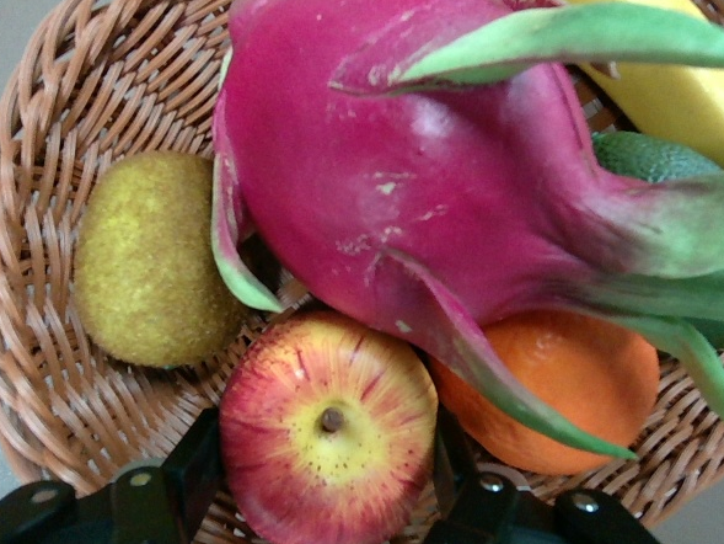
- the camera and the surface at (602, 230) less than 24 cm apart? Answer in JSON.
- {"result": true}
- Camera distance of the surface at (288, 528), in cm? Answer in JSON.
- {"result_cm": 13.1}
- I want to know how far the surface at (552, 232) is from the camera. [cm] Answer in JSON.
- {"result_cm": 11.0}
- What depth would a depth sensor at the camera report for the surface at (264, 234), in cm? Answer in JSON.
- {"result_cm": 12.7}
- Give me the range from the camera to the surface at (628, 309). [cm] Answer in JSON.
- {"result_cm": 11.7}
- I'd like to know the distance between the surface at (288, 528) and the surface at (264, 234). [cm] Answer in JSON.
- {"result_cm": 8.1}
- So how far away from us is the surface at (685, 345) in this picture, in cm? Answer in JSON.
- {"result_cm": 12.2}
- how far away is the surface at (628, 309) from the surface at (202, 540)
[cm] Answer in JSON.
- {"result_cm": 13.7}
